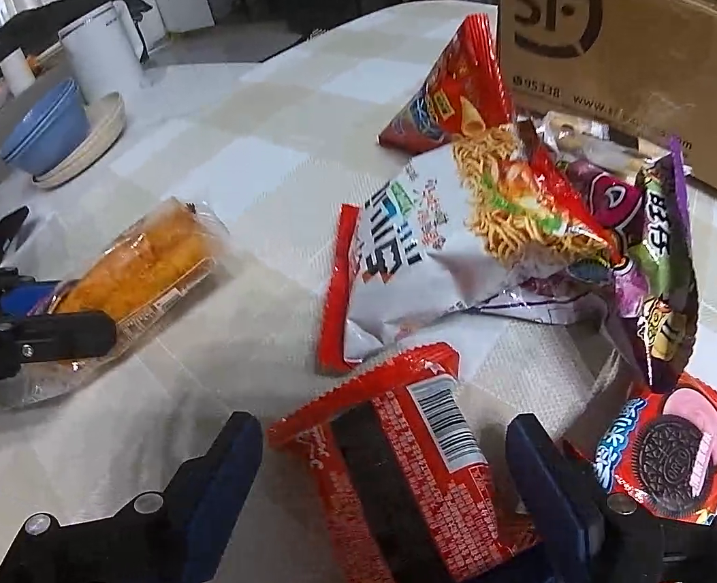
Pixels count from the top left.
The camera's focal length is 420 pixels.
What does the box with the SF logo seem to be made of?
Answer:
It seems to be made of brown cardboard.
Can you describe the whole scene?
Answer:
Several packaged snacks lie on a table with a pale checked cover, with a cardboard box behind them. Black gripper fingers reach in from the bottom and left edges, and blue bowls sit on a plate in the background.
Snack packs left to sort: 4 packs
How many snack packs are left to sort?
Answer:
4 packs
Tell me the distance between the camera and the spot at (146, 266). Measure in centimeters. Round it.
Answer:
17 centimetres
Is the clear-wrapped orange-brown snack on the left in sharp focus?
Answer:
No, it looks somewhat blurry.
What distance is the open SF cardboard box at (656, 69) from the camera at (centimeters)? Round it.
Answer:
15 centimetres
